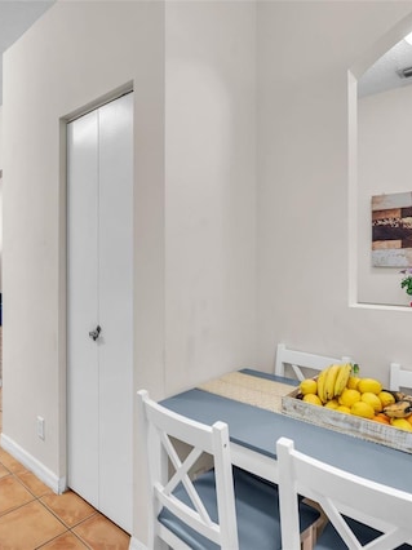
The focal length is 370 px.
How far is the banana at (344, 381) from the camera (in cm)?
132.9
